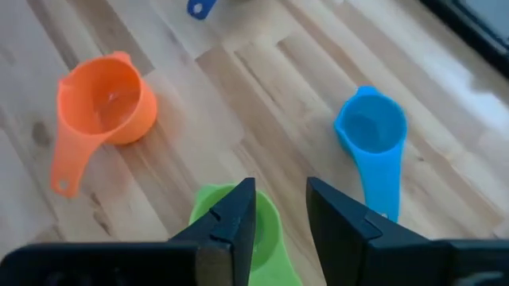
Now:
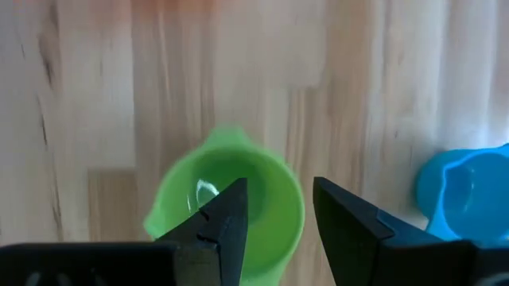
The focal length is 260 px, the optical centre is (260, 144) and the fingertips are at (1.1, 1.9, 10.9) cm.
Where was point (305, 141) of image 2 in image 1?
[260, 167]
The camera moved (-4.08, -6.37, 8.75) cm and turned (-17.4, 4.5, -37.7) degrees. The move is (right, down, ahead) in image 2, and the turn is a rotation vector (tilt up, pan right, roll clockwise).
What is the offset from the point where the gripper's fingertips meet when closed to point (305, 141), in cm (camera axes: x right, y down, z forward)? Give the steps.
In image 1: (260, 167)
Lens distortion: small
Without the rotation = (260, 167) rotated by (17.4, -4.5, 37.7) degrees = (252, 81)
Disparity in y = 81 - 141 = -60 px
Pixels from centre = 81 - 144 = -63 px
Depth = (focal length · move down - pixels from centre · move ahead) / disparity = (260 · (-6.37) - (-63) · 8.75) / (-60) = (-1656.2 - (-551.25)) / (-60) = -1104.95 / (-60) = 18.4 cm
Right of the camera = (x - centre x) · depth / focal length = (305 - 260) · 18.4 / 260 = 3.2 cm
Down from the camera = (y - centre y) · depth / focal length = (141 - 144) · 18.4 / 260 = -0.2 cm
From the fingertips = (right, down, depth) - fingertips = (3.2, -0.2, 18.4) - (1.1, 1.9, 10.9) = (2.1, -2.1, 7.5) cm
Is that point where the fingertips would close? no
